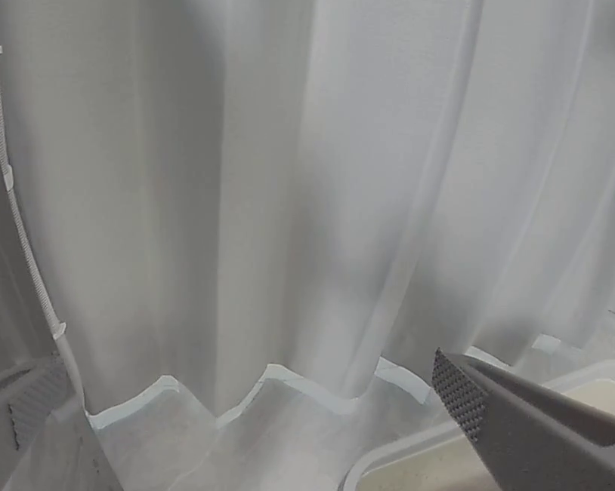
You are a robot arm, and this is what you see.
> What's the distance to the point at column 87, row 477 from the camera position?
366 millimeters
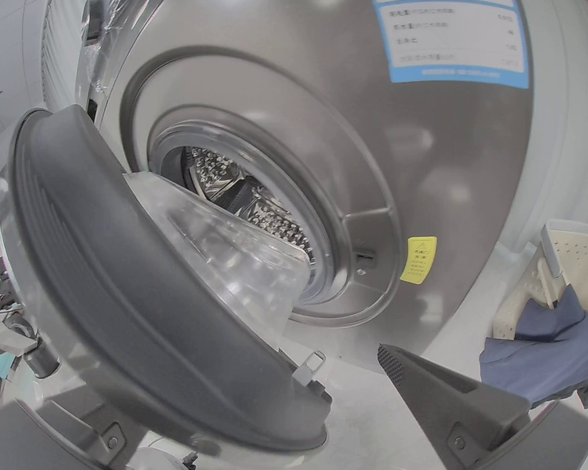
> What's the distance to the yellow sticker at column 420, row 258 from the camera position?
137 millimeters
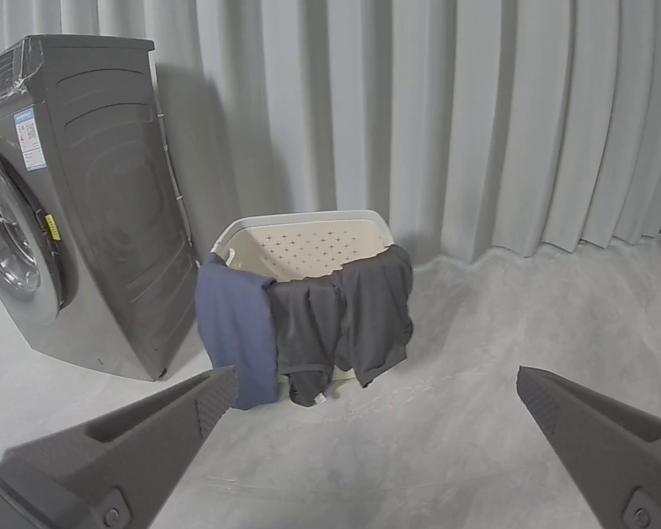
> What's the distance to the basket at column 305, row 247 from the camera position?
804 millimeters
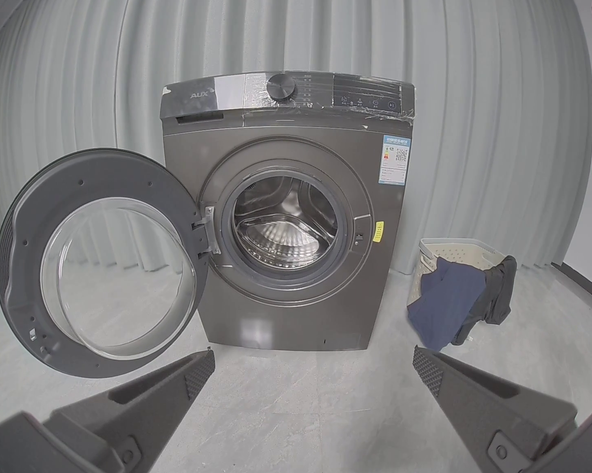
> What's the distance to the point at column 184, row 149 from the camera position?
456 millimeters
